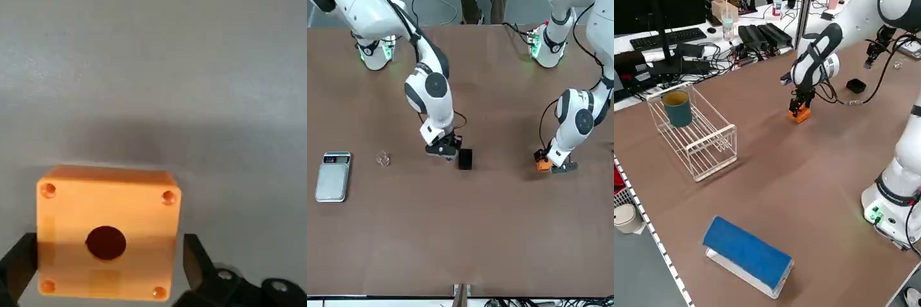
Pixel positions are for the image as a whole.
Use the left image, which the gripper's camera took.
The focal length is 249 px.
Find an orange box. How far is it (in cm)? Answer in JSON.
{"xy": [106, 269], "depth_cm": 13.9}
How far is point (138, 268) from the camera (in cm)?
13.9
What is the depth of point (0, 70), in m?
0.148
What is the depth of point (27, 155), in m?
0.158
